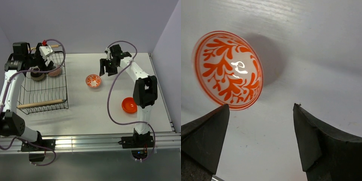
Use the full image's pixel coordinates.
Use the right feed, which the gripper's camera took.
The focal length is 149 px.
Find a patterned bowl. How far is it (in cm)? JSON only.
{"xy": [229, 70], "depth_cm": 25.3}
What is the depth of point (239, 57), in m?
0.238
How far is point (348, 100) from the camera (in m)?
0.220
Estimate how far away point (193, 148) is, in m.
0.078
